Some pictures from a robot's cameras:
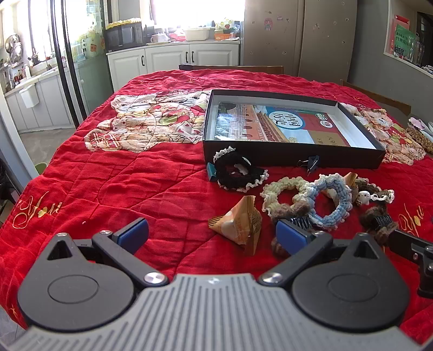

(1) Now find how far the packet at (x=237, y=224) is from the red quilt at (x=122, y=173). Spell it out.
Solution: nineteen centimetres
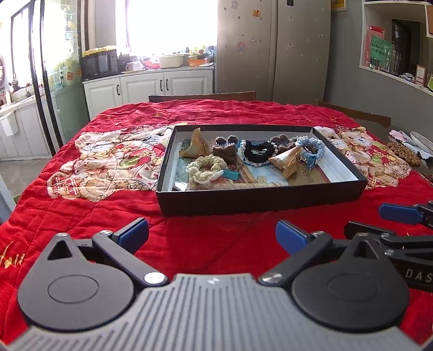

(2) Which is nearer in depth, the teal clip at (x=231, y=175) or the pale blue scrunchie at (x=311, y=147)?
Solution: the teal clip
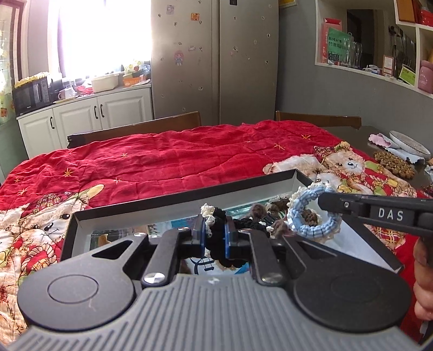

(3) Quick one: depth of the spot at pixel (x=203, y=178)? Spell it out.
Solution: thirty-three centimetres
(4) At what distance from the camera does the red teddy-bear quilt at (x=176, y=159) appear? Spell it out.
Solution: thirty-nine centimetres
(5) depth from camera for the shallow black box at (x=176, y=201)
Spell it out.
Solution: twenty-four centimetres
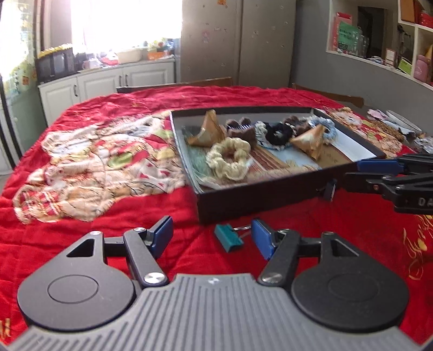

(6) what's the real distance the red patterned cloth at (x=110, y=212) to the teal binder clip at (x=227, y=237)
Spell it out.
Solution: twelve centimetres
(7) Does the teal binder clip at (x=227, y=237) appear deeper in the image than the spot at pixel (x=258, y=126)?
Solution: no
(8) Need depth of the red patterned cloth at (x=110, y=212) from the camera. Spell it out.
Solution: nineteen centimetres
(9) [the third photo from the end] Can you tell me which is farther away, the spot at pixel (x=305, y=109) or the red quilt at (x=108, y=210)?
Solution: the spot at pixel (x=305, y=109)
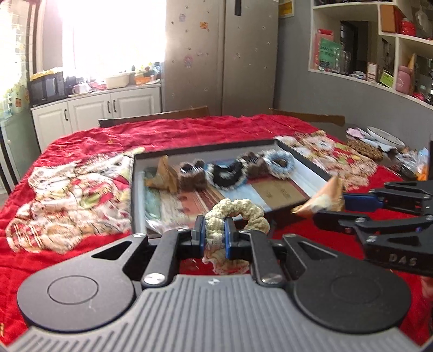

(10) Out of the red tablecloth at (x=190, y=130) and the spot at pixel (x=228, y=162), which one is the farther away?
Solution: the red tablecloth at (x=190, y=130)
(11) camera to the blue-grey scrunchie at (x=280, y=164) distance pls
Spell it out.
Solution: thirty-nine centimetres
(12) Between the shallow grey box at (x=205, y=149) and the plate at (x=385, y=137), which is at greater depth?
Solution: the plate
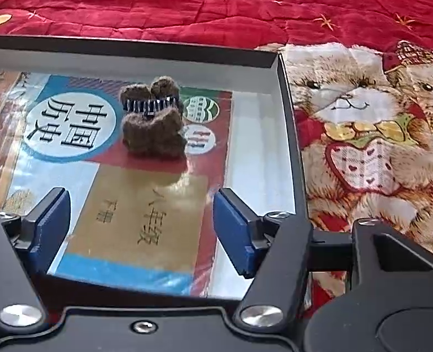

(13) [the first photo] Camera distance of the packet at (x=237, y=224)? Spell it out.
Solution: nineteen centimetres
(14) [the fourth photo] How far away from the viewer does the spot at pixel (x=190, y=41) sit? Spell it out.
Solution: one hundred seventeen centimetres
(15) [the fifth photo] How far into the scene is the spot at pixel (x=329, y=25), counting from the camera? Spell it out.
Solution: one hundred one centimetres
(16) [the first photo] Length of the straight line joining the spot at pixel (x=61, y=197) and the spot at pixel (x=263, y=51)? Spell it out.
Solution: one hundred fifty-one centimetres
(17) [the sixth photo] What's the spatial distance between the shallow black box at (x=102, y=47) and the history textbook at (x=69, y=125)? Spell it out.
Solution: eight centimetres
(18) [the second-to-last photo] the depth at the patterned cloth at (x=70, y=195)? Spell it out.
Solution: thirty centimetres
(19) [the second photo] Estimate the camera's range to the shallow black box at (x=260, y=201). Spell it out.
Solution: twenty-five centimetres
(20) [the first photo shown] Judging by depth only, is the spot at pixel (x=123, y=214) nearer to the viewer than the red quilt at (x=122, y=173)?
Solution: yes
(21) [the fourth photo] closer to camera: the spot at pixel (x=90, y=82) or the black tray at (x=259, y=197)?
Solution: the black tray at (x=259, y=197)
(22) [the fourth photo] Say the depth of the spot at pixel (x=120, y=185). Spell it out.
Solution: twenty-two centimetres
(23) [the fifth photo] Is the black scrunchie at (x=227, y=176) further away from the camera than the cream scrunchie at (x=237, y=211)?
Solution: yes
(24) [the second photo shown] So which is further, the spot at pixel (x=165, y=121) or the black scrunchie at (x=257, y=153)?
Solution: the spot at pixel (x=165, y=121)
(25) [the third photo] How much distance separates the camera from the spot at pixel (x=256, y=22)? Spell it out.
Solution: one hundred ten centimetres
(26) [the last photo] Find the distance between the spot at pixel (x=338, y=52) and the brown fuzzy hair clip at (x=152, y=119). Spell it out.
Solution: twenty-two centimetres
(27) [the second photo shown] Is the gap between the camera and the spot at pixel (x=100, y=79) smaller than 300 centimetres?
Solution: yes
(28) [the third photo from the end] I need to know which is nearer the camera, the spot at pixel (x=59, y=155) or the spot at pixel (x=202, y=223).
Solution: the spot at pixel (x=202, y=223)
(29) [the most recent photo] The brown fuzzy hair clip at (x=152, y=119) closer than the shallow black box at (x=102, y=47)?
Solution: yes
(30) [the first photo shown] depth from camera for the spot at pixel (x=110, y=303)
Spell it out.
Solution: four centimetres
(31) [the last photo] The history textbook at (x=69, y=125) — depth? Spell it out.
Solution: twenty-nine centimetres
